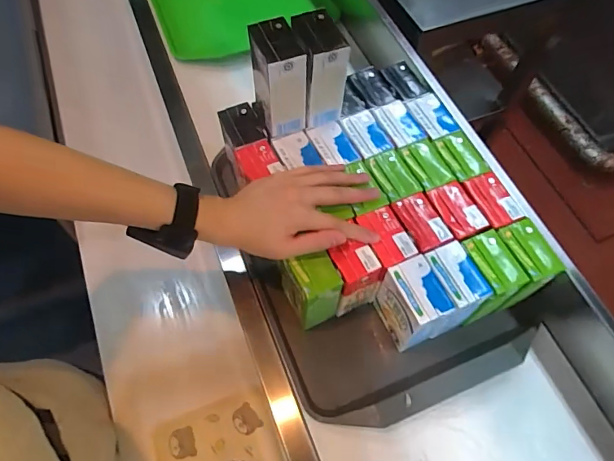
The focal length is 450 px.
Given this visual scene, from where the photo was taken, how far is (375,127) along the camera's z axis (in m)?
0.527

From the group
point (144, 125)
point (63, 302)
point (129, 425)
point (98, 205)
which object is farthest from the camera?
point (144, 125)

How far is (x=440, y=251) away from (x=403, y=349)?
0.120 m

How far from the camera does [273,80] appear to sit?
0.441 metres

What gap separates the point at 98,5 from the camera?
103.5 cm

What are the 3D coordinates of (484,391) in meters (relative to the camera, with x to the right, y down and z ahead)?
(0.188, 0.171, 0.483)

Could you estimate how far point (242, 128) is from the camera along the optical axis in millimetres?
514

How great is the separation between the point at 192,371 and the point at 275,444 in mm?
141

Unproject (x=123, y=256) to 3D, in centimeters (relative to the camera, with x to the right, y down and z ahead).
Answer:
(-27.3, 3.8, 67.3)

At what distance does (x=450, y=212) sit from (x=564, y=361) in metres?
0.223

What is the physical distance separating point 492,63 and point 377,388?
1.327 meters

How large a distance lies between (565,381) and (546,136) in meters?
1.018

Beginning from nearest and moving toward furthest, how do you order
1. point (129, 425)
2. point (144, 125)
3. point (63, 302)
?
point (129, 425), point (63, 302), point (144, 125)

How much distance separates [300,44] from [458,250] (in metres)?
0.255

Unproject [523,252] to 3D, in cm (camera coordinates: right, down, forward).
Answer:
(21.6, 2.2, 45.4)

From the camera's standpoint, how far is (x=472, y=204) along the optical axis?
477 millimetres

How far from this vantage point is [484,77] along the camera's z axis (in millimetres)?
1023

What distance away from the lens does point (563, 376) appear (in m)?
0.509

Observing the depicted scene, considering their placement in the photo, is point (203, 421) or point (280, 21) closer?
point (280, 21)

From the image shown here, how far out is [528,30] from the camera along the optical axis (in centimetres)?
141.3

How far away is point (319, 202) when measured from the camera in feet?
1.462

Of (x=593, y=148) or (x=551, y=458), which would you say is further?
(x=593, y=148)

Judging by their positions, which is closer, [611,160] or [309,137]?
[309,137]
